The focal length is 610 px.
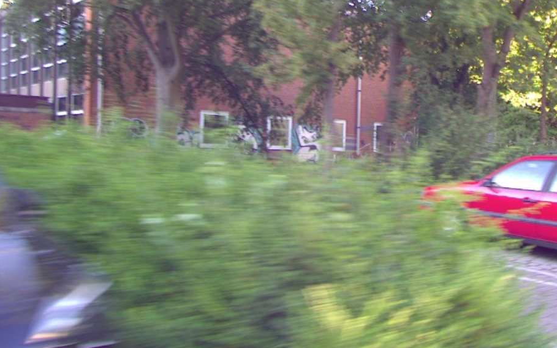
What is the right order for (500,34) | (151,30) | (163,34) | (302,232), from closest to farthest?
1. (302,232)
2. (500,34)
3. (163,34)
4. (151,30)

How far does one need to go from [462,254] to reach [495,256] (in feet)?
1.41

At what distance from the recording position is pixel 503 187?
8582mm

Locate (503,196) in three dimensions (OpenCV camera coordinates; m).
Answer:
(3.22, 0.32, 8.56)

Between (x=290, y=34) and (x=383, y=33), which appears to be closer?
(x=290, y=34)

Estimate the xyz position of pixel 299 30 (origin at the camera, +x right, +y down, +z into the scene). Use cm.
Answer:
(37, -236, 1039)

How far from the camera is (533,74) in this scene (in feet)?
44.1

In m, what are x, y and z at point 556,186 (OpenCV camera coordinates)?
(3.73, 0.16, 8.01)

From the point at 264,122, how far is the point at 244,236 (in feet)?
67.9

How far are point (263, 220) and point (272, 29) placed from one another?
6823 mm

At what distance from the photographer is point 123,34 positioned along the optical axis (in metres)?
21.4

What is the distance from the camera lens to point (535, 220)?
8171 mm

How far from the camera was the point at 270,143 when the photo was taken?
26.4 meters

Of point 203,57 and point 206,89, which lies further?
point 206,89

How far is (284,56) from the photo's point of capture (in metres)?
10.7

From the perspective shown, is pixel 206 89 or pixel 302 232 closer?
pixel 302 232

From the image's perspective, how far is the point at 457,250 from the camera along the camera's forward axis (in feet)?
27.3

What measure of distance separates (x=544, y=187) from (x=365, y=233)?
468cm

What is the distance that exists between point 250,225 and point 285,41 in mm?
7113

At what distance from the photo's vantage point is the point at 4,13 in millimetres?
17549

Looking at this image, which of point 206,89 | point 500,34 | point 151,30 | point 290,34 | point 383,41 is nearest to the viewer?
point 290,34

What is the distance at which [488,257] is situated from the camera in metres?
7.90

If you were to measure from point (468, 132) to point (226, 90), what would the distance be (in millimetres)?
11764
